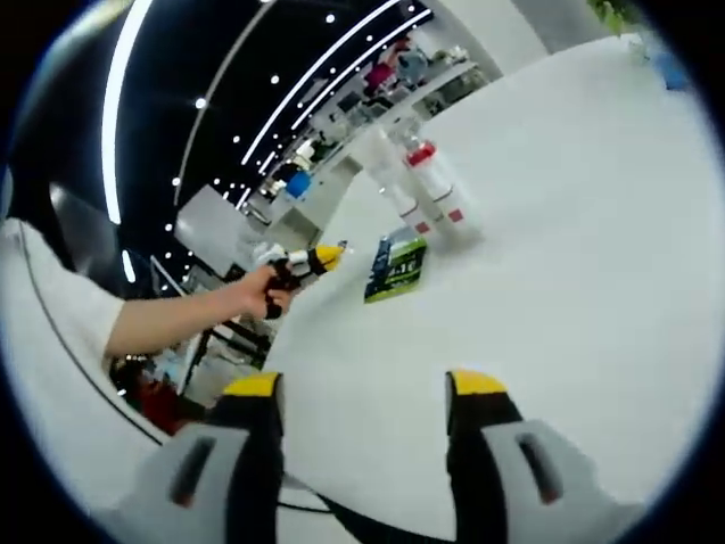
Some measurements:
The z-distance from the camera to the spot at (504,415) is 6.3 cm.
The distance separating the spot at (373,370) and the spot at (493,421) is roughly 22.8 cm.
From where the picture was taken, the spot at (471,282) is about 24.7 cm away.
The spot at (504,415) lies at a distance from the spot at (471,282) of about 20.1 cm.
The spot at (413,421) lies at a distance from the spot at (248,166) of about 575.3 cm.
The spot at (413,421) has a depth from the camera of 19.2 cm.
